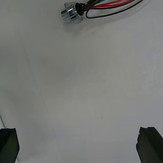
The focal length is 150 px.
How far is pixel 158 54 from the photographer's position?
0.218 m

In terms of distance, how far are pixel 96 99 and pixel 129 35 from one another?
0.124m

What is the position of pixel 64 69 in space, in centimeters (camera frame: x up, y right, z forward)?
(2.2, -3.1, 27.2)

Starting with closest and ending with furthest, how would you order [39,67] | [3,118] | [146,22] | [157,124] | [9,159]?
[9,159] → [146,22] → [157,124] → [39,67] → [3,118]

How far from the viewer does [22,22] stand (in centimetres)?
27.4

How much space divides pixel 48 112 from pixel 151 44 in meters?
0.229

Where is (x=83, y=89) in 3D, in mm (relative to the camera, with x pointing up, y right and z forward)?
(-13, 4, 270)

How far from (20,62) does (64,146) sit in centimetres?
19.4

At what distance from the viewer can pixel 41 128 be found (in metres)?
0.321

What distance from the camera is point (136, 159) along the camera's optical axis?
0.896 ft

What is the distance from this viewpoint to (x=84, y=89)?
26.9 centimetres

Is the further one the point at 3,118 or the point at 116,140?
the point at 3,118

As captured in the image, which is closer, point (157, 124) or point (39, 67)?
point (157, 124)

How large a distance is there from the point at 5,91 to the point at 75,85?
169 mm

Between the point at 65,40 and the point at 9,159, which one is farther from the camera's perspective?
the point at 65,40

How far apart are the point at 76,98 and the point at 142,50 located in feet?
0.469

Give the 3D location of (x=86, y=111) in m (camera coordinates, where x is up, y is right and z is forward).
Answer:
(-0.055, 0.009, 0.279)

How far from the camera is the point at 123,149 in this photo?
0.276 metres

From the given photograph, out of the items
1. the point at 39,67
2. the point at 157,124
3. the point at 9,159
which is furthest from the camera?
the point at 39,67

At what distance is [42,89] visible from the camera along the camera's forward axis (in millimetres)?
297

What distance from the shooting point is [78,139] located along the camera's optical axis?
300 millimetres

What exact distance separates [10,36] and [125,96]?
9.96 inches

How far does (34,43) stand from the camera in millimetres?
277
